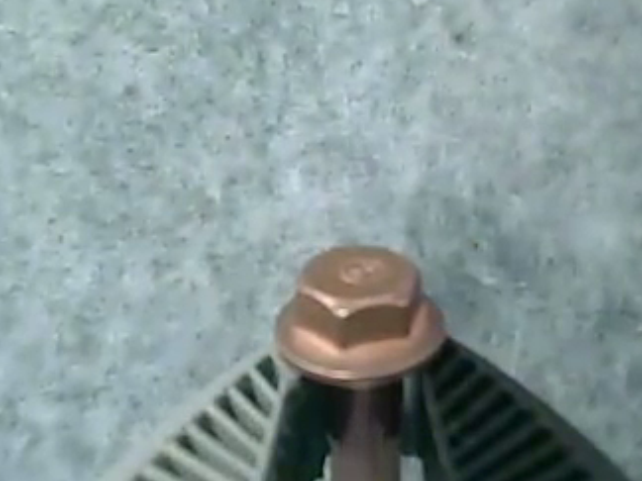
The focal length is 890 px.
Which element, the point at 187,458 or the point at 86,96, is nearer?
the point at 187,458

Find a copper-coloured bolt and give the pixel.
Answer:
[361,313]

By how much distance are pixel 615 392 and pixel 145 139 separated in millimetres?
90

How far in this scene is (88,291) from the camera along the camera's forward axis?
0.157 meters

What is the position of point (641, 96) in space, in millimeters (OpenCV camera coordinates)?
(54, -24, 146)

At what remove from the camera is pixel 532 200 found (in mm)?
146

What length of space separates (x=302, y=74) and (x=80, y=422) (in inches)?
2.72

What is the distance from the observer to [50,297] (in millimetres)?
158

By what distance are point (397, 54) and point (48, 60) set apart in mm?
60

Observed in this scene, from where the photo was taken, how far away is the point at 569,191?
146 mm

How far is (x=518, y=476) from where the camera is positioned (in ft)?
0.315

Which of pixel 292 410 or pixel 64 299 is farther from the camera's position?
pixel 64 299

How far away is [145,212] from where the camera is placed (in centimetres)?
15.7

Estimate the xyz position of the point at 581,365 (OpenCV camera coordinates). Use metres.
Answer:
(0.042, 0.020, 0.142)

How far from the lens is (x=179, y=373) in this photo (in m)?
0.153

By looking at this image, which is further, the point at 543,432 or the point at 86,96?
the point at 86,96

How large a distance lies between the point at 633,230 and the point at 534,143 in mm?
22

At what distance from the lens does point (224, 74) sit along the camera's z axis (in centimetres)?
15.7
